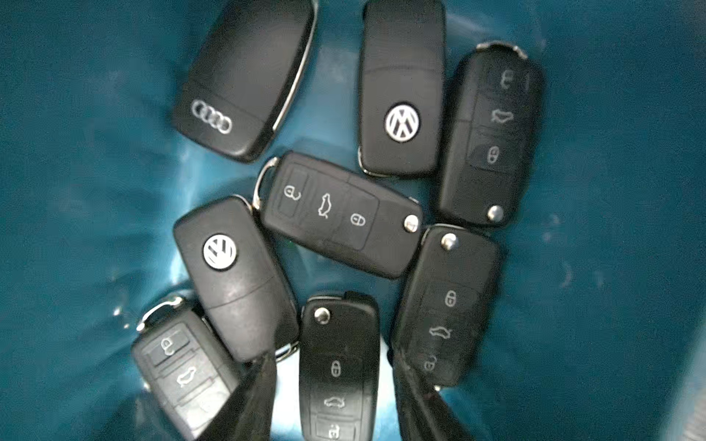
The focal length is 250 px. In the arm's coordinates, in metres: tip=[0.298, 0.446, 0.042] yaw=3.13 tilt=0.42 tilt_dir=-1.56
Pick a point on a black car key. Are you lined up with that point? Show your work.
Black car key: pixel (339, 355)
Going straight down, the gripper lands at: (345, 362)
Error right in the image ≈ -0.002 m
Error up in the image ≈ 0.003 m
Image right, in the arm's axes = (cos(yaw), sin(yaw)) = (cos(3.13), sin(3.13)) = (-1.000, 0.012)
Image up, in the arm's axes = (-sin(yaw), cos(yaw)) = (-0.012, -1.000)
Move = error right × image right + error up × image up = -0.002 × (-1.000, 0.012) + 0.003 × (-0.012, -1.000) = (0.002, -0.003) m
Goal = tip + move = (0.298, 0.446) + (0.002, -0.003) = (0.300, 0.443) m
Distance to move = √(0.002² + (-0.003)²) = 0.004 m
Lined up (within 0.02 m)? 0.004 < 0.02, so yes
